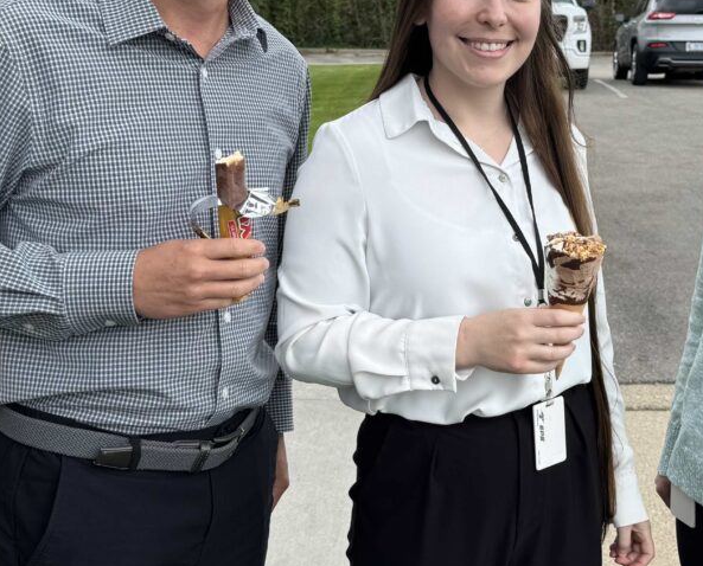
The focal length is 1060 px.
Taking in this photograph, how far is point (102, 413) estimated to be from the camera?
2054 millimetres

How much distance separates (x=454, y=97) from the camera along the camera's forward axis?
2034mm

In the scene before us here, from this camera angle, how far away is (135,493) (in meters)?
2.07

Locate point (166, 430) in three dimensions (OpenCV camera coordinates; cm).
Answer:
(-35, 28, 210)

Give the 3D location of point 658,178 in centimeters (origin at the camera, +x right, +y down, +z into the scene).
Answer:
(310, -106, 1051)

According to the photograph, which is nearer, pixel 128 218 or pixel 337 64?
pixel 128 218

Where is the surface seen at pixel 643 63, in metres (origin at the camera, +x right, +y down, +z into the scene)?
(5.23, -3.95, 18.58)

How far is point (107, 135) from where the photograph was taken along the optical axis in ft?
6.52

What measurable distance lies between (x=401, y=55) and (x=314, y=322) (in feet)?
1.96

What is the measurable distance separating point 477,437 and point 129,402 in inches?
25.7

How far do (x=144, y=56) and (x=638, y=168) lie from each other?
9.60 metres

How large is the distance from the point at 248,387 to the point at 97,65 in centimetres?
69

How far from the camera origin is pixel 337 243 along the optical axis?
1.89 meters

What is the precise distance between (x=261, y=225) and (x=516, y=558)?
0.80 m

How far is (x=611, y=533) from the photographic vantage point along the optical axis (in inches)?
166

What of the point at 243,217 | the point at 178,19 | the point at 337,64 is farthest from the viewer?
the point at 337,64

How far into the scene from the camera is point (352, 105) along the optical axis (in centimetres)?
1343

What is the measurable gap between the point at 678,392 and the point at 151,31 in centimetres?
135

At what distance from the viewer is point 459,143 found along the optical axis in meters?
1.97

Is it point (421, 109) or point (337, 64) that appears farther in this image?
point (337, 64)

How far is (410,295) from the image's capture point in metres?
1.90

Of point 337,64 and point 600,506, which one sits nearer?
point 600,506

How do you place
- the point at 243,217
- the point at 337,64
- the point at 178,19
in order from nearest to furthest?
1. the point at 243,217
2. the point at 178,19
3. the point at 337,64
